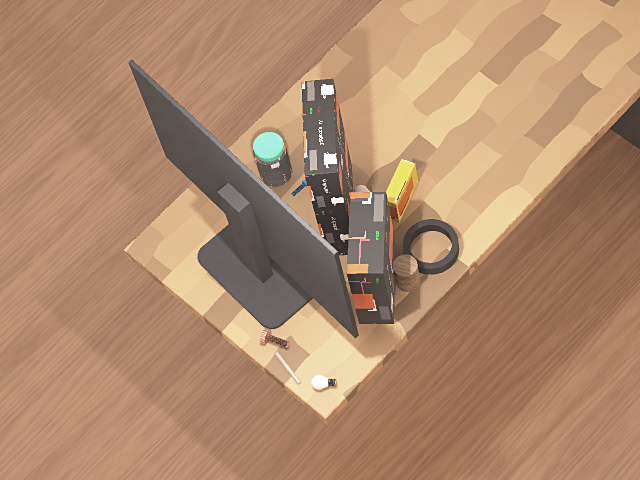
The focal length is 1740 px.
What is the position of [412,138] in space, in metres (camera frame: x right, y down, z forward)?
(0.171, -0.188, 3.230)

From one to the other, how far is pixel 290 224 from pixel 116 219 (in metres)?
1.301

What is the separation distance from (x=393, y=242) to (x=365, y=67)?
41.1cm

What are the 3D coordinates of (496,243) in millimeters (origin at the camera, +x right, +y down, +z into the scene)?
(317, 6, 3126)

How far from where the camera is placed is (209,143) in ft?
9.291

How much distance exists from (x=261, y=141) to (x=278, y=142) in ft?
0.103

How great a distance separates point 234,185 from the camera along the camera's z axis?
2895 mm

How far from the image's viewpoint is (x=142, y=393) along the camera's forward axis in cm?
379.4

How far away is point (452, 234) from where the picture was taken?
310.1 centimetres

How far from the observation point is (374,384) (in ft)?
12.261

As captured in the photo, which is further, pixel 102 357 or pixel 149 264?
pixel 102 357

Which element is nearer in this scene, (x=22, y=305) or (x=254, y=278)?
(x=254, y=278)

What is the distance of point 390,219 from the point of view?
9.923 ft

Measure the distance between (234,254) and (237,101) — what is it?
40.25 inches

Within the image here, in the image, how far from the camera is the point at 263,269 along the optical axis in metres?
3.082

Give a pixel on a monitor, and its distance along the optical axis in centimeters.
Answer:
(262,226), 293.9 centimeters

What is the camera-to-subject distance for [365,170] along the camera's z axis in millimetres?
3211

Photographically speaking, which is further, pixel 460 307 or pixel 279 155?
pixel 460 307
